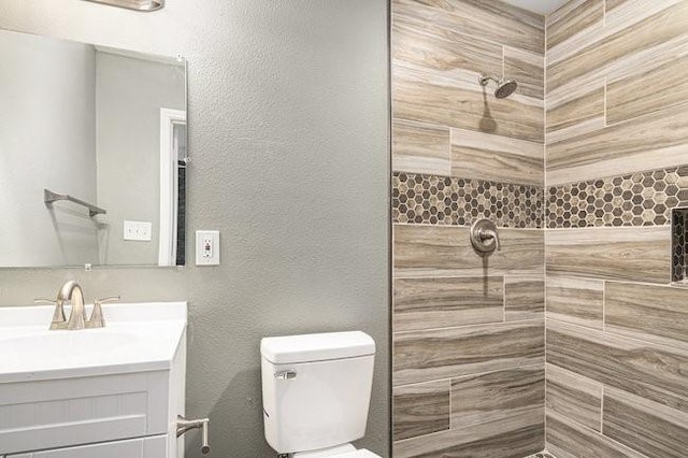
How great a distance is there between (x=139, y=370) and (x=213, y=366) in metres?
0.53

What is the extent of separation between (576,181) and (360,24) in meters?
1.22

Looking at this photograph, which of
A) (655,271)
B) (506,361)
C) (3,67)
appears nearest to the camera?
(3,67)

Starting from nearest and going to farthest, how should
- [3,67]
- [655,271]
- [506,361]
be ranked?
[3,67] → [655,271] → [506,361]

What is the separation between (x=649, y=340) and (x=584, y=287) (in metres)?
0.32

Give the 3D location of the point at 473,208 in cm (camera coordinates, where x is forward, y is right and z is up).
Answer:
(181, 60, 10)

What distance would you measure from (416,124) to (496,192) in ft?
1.72

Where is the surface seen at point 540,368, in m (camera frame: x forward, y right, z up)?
(1.95, 0.99, -0.70)

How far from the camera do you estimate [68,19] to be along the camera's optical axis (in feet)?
4.24

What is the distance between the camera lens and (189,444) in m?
1.39

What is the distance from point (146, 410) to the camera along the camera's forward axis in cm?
94

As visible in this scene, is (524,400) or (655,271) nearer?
(655,271)

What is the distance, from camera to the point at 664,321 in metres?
1.47

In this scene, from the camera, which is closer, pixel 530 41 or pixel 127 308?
pixel 127 308

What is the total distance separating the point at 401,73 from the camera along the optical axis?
169 cm

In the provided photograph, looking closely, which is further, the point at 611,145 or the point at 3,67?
the point at 611,145

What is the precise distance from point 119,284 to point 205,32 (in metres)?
0.96

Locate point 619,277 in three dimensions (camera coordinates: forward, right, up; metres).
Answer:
(1.63, 1.16, -0.21)

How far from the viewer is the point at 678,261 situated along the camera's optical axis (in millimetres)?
1478

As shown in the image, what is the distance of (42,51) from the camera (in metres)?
1.26

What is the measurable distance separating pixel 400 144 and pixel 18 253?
1.43 metres

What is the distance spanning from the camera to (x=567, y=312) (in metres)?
1.85

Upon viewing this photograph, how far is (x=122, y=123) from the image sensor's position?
134cm
